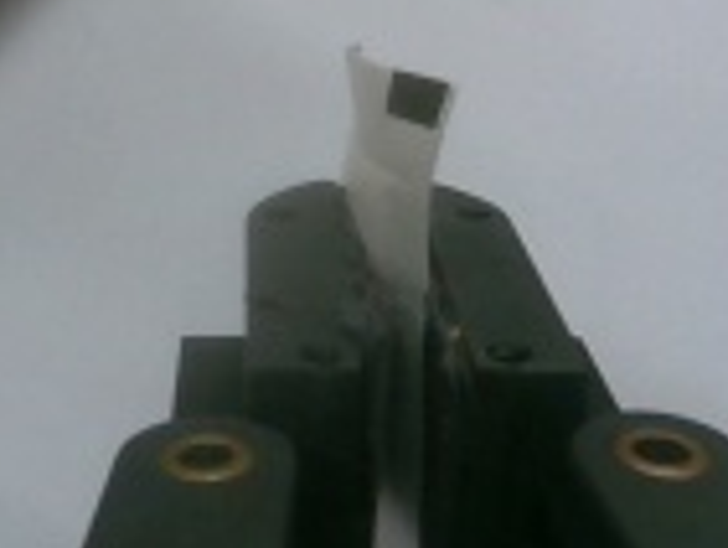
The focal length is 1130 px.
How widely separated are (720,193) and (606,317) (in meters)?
0.048

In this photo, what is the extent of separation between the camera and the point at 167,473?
70mm

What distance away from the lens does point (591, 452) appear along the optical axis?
74 mm

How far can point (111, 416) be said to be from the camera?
0.194 m

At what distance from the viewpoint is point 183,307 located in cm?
21.1

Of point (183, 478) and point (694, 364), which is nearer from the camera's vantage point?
point (183, 478)

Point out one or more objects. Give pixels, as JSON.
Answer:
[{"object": "thin sachet", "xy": [394, 152]}]

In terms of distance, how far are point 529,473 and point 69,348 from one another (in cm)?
13.8

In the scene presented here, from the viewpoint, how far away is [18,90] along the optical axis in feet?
0.792

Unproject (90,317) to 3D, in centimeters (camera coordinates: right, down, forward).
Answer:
(-5.1, 0.8, 20.6)

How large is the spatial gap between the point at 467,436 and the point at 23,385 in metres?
0.134

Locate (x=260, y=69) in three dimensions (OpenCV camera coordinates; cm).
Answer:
(-2.4, -4.7, 25.6)

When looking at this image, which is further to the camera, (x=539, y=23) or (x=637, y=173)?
(x=539, y=23)

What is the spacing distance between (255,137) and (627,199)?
0.081 meters

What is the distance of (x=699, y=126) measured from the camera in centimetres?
26.4

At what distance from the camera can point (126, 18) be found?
26.3 cm

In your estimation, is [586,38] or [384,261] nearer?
[384,261]

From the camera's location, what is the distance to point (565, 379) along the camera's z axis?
8.0cm
